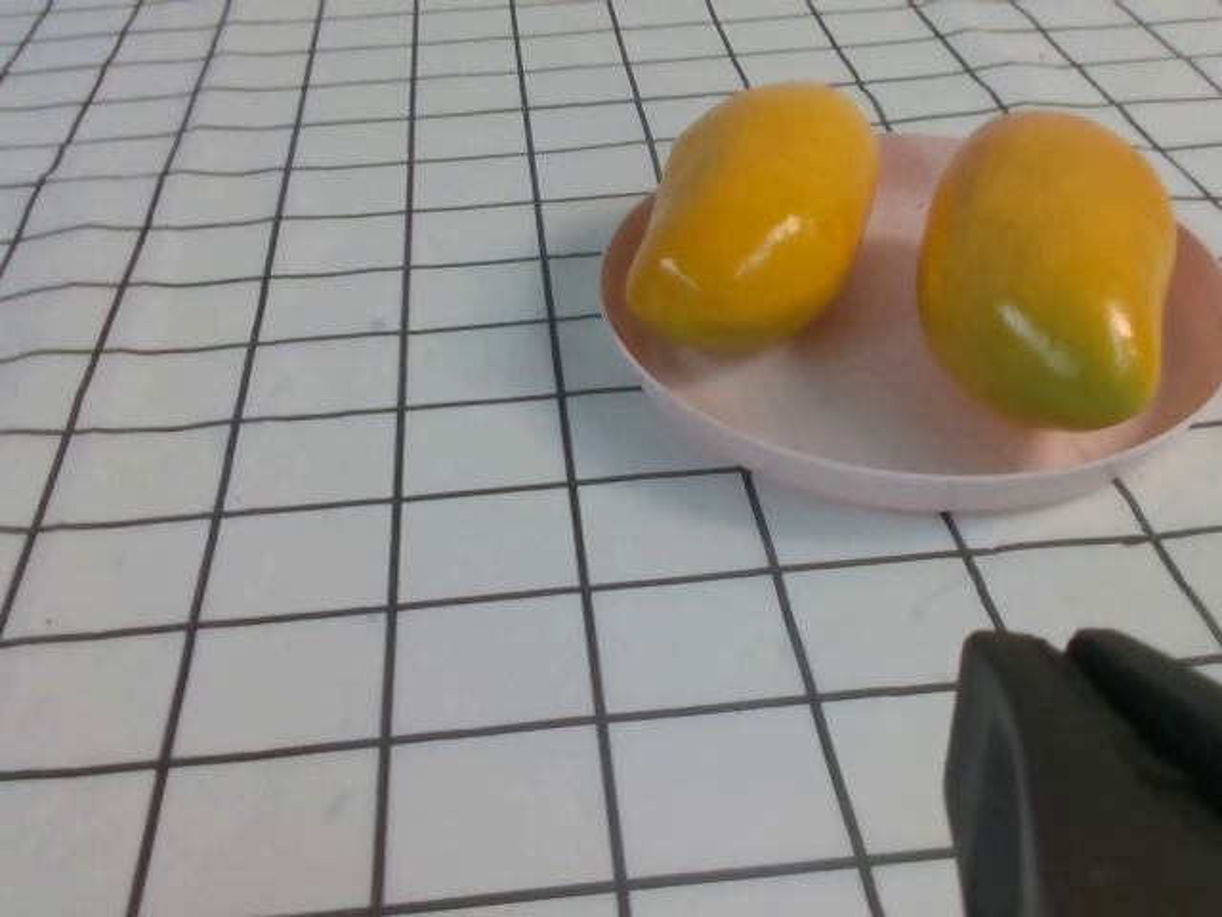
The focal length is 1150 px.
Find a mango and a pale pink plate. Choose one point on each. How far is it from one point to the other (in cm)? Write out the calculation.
Mango: pixel (1045, 262), depth ≈ 28.6 cm
Pale pink plate: pixel (846, 415), depth ≈ 33.1 cm
Difference across the image ≈ 5.3 cm
Depth difference = 33.1 − 28.6 = 4.5 cm
Distance = √(difference across the image² + depth difference²) = √(5.3² + 4.5²) = 7.0 cm
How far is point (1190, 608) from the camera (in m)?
0.275
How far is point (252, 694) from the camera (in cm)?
27.0
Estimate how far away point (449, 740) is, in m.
0.258
